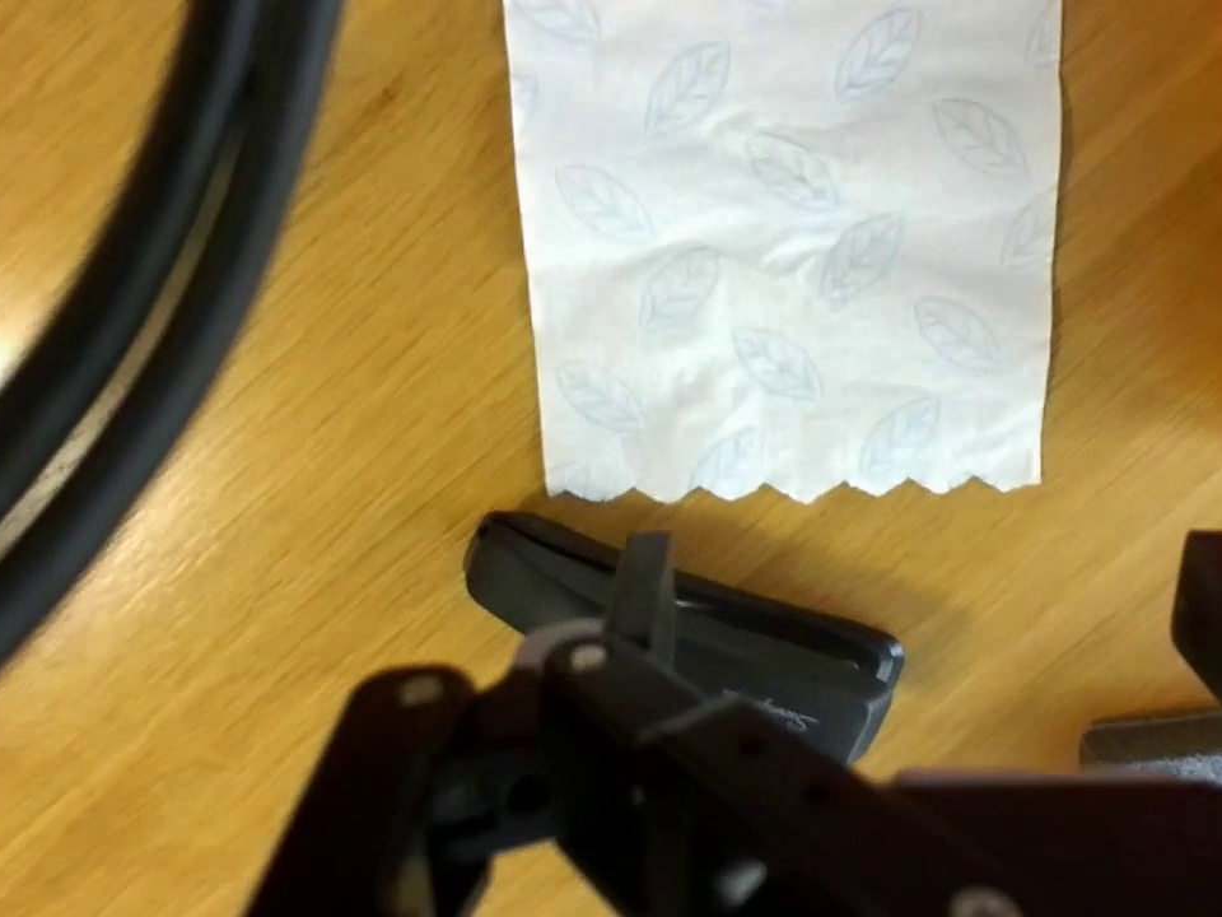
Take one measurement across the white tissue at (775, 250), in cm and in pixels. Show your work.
Real size ≈ 19.3 cm
Edge pixels: (525, 250), (1052, 250)
Size in the image = 1052 - 525 = 527 px
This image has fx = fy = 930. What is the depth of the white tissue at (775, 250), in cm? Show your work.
Depth = focal length · real size / size in the image = 930 · 19.3 / 527 = 34.1 cm
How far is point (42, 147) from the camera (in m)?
0.324
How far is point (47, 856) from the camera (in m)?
0.392
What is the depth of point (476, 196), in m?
0.336
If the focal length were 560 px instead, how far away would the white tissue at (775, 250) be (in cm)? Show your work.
Depth = focal length · real size / size in the image = 560 · 19.3 / 527 = 20.5 cm
